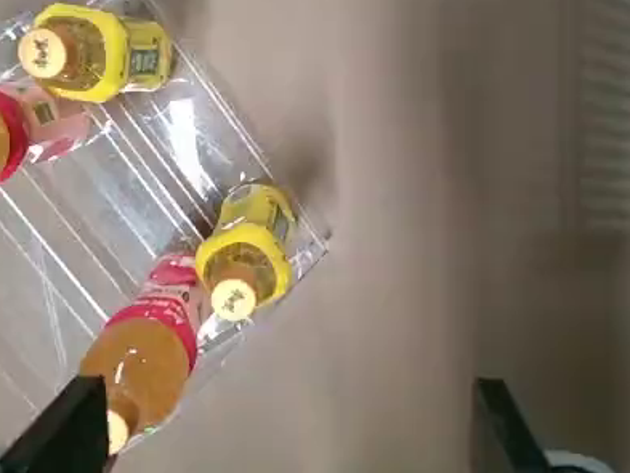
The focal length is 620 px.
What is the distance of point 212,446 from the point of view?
0.681 metres

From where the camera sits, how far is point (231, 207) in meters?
0.538

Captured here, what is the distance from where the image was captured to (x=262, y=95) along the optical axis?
0.576m

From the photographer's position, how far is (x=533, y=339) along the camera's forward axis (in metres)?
0.646

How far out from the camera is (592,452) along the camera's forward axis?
0.684 m

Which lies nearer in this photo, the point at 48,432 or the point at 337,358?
the point at 48,432

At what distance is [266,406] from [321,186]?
0.242m

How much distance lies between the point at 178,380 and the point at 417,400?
0.347 m

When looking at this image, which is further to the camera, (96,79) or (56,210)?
(56,210)

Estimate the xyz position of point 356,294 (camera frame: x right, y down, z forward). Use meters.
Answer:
(0.042, 0.057, 0.632)

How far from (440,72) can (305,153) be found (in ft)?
0.483

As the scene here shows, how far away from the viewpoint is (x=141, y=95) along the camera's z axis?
0.573 metres

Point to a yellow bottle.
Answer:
(92,55)

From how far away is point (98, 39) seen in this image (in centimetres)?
38.7

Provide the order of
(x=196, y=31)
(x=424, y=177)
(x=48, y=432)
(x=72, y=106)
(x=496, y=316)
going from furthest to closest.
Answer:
(x=496, y=316) → (x=424, y=177) → (x=196, y=31) → (x=72, y=106) → (x=48, y=432)

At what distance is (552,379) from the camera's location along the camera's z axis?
0.659 metres

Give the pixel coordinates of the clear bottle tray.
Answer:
(84, 258)

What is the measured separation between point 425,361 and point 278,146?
0.883 ft

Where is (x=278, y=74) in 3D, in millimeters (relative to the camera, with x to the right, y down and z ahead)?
(-34, -151, 570)
